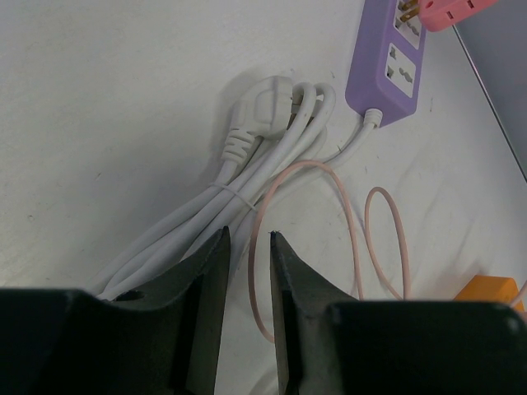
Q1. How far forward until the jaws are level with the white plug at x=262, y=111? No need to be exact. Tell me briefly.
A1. Approx. 63 mm.

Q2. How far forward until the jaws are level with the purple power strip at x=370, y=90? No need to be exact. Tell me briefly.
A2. Approx. 132 mm.

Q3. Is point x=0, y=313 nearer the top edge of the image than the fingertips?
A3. No.

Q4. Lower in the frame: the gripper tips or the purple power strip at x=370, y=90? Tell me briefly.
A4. The gripper tips are lower in the frame.

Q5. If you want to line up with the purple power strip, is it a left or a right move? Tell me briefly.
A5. My answer: right.

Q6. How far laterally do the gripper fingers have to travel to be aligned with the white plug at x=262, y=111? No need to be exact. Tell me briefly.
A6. Roughly 5 mm to the right.

